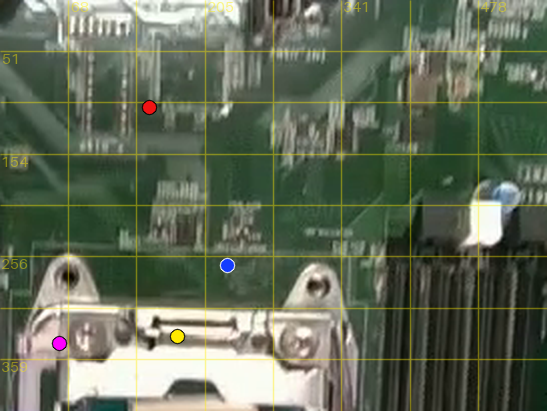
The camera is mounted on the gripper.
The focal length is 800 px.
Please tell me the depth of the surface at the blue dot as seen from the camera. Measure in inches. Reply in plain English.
From where the picture was taken, the surface at the blue dot is about 7.1 in away.
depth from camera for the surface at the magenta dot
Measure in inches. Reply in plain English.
In camera coordinates, the surface at the magenta dot has a depth of 6.6 in.
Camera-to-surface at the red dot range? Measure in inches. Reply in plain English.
From the look of it, the surface at the red dot is 7.0 in from the camera.
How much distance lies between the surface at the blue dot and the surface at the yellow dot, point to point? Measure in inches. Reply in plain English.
The segment joining the surface at the blue dot and the surface at the yellow dot has a length of 0.8 in.
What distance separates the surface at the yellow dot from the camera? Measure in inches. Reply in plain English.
The camera's distance to the surface at the yellow dot comes out to 6.7 in.
